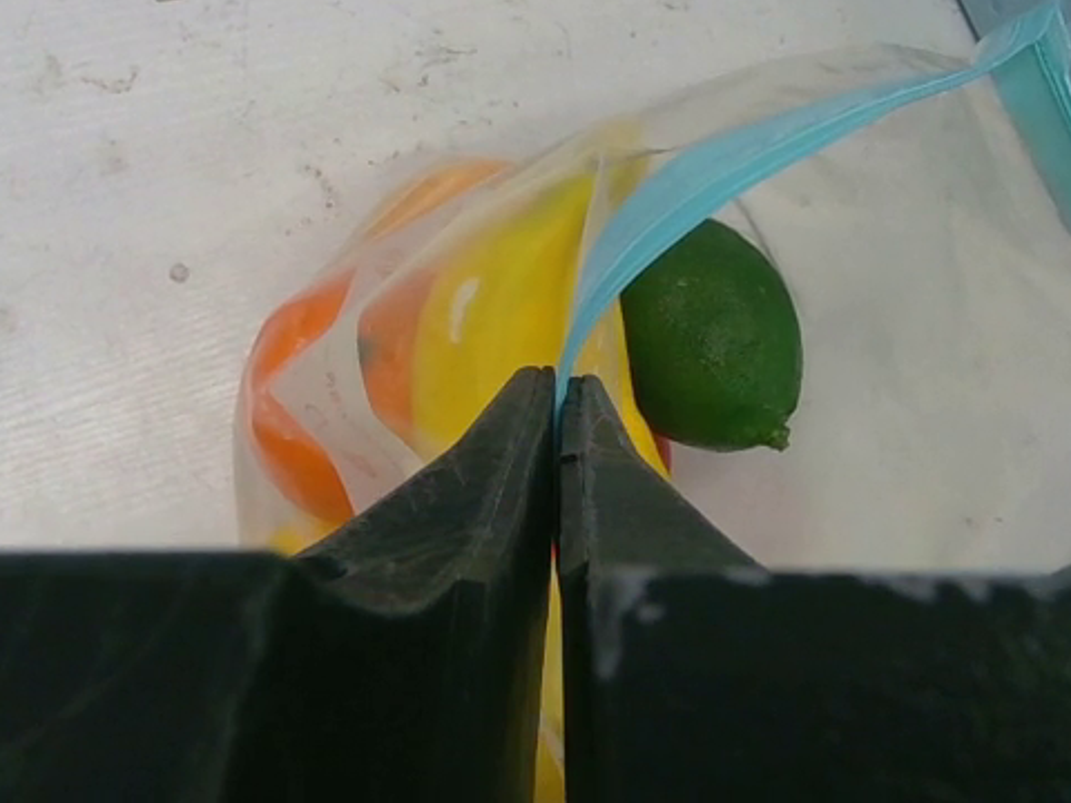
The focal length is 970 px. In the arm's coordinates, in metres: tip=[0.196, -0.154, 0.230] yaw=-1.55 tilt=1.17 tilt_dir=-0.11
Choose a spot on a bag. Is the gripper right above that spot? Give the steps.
Bag: at (898, 166)
Spot straight below the gripper: (402, 472)
Gap right in the picture ≈ 0.219 m
Gap up in the picture ≈ 0.145 m
Picture right, in the arm's axes = (cos(yaw), sin(yaw)) = (cos(-1.55), sin(-1.55)) = (0.021, -1.000)
Picture up, in the arm's axes = (-sin(yaw), cos(yaw)) = (1.000, 0.021)
Move = gap right × picture right + gap up × picture up = 0.219 × (0.021, -1.000) + 0.145 × (1.000, 0.021) = (0.150, -0.216) m
New position = tip + move = (0.196, -0.154) + (0.150, -0.216) = (0.346, -0.370) m
Length of the move = √(0.150² + (-0.216)²) = 0.263 m
Lined up (within 0.02 m)? 0.263 ≥ 0.02, so no
